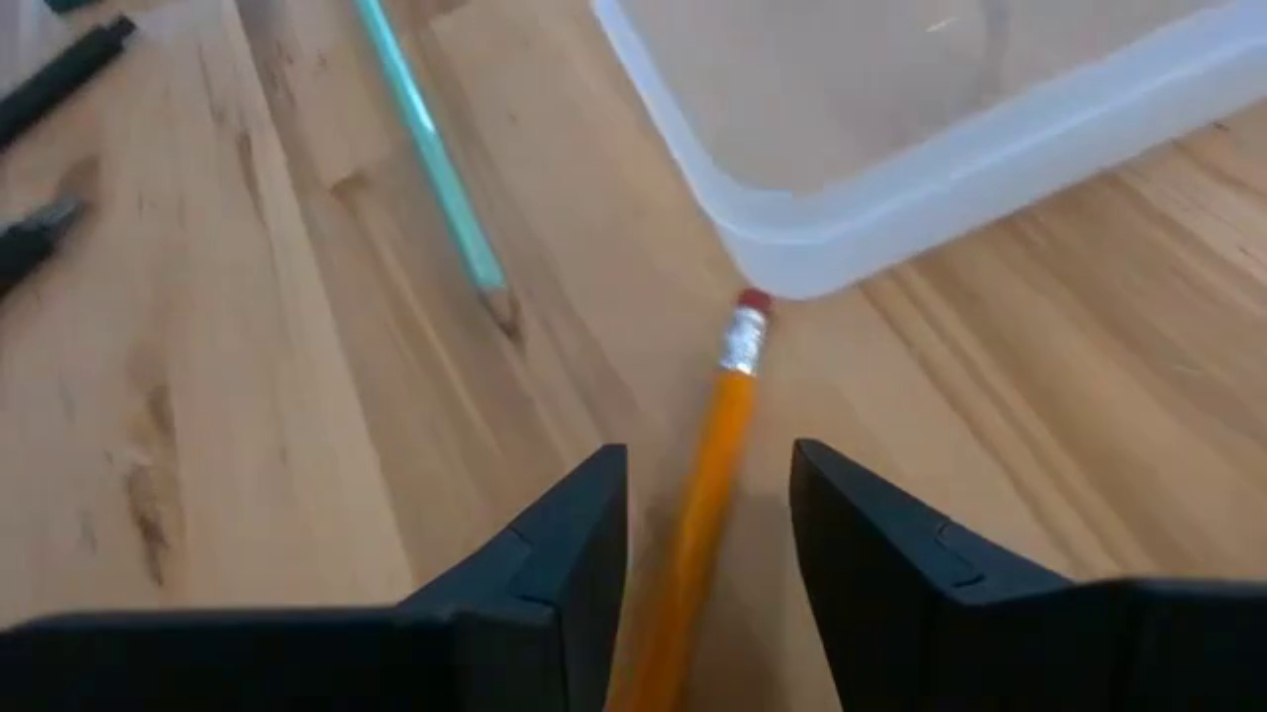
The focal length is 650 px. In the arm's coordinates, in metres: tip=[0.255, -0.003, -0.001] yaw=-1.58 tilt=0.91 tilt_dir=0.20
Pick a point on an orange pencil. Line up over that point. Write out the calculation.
Orange pencil: pixel (717, 428)
Where the gripper would land: (716, 492)
Gap right in the image ≈ 0.001 m
Gap up in the image ≈ 0.012 m
Image right, in the arm's axes = (cos(yaw), sin(yaw)) = (cos(-1.58), sin(-1.58)) = (-0.009, -1.000)
Image up, in the arm's axes = (-sin(yaw), cos(yaw)) = (1.000, -0.009)
Move = gap right × image right + gap up × image up = 0.001 × (-0.009, -1.000) + 0.012 × (1.000, -0.009) = (0.012, -0.001) m
Goal = tip + move = (0.255, -0.003) + (0.012, -0.001) = (0.267, -0.004) m
Distance to move = √(0.012² + (-0.001)²) = 0.012 m
Lined up already (within 0.02 m)? 0.012 < 0.02, so yes
